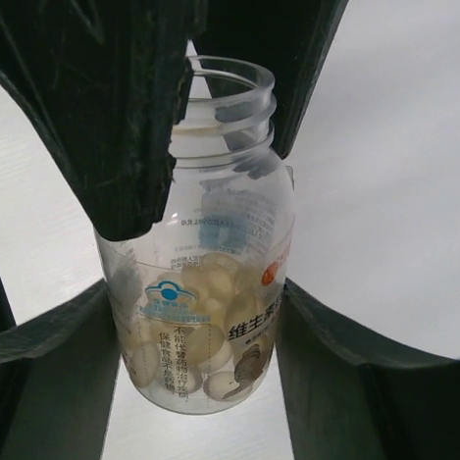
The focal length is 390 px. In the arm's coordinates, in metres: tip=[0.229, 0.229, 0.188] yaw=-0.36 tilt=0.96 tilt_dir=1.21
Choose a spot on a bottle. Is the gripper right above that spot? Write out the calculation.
Bottle: at (196, 284)
Where the gripper would land: (198, 281)
Error right in the image ~ 0.001 m
Error up in the image ~ 0.001 m
Image right, in the arm's axes = (cos(yaw), sin(yaw)) = (cos(-0.36), sin(-0.36)) = (0.936, -0.352)
Image up, in the arm's axes = (-sin(yaw), cos(yaw)) = (0.352, 0.936)
Move = error right * image right + error up * image up = 0.001 * (0.936, -0.352) + 0.001 * (0.352, 0.936) = (0.001, 0.001) m
New position = tip + move = (0.229, 0.229) + (0.001, 0.001) = (0.230, 0.230) m
Distance to move = sqrt(0.001**2 + 0.001**2) = 0.001 m
Lined up (within 0.02 m)? 0.001 < 0.02, so yes
